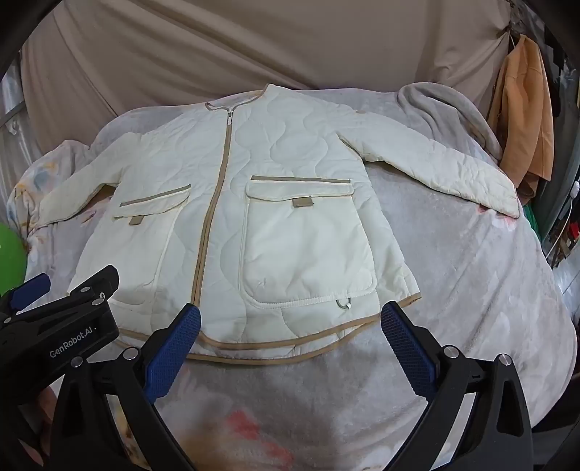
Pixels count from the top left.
<question>Which one is more in the foreground, point (200,82) or point (388,229)? Tell me briefly.</question>
<answer>Should be point (388,229).</answer>
<question>Which one's nearer, point (291,253) or point (107,195)? Answer in a sentence.</question>
<answer>The nearer one is point (291,253).</answer>
<question>What's the range from the camera to point (223,173), in mm? Answer in a sentence.</question>
<answer>That's 379 millimeters.</answer>
<question>Measure the straight-line distance from point (223,173) to point (200,82). (in mm) Tell me briefly.</question>
<answer>Looks like 380 millimeters.</answer>
